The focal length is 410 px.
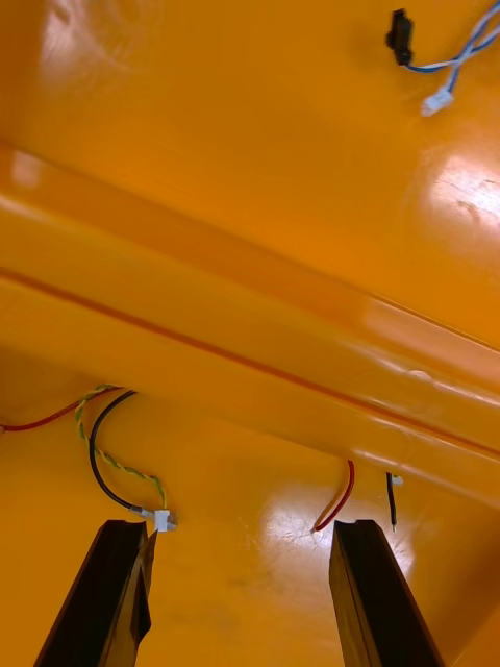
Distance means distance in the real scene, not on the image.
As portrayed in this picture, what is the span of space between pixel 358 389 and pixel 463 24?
0.124 meters

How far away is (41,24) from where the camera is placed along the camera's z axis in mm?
125

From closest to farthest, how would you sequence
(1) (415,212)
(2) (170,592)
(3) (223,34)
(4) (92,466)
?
(3) (223,34) < (1) (415,212) < (4) (92,466) < (2) (170,592)

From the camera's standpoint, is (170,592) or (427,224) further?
(170,592)

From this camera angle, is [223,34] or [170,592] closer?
[223,34]

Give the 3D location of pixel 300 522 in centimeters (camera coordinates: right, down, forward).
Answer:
(2.8, 8.8, 19.0)

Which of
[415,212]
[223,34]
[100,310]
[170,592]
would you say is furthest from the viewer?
[170,592]

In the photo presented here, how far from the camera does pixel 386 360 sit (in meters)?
0.098

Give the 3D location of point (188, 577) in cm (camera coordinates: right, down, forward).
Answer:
(-2.6, 11.8, 19.7)

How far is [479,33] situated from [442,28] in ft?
0.038

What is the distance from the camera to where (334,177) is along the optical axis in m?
0.143

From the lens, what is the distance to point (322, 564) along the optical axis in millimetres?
199

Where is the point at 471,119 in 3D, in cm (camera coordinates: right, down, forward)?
(7.9, -7.3, 13.9)

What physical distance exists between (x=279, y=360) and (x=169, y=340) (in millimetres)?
26

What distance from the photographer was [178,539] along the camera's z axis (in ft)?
0.623

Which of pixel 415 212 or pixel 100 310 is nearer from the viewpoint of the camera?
pixel 100 310

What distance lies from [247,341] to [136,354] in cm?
2.5

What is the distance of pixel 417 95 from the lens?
0.136m

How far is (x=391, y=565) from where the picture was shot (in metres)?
0.085

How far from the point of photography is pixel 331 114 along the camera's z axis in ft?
0.449

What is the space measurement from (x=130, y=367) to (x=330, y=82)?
11.3 cm

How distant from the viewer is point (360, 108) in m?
0.137

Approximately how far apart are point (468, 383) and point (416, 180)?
79 millimetres
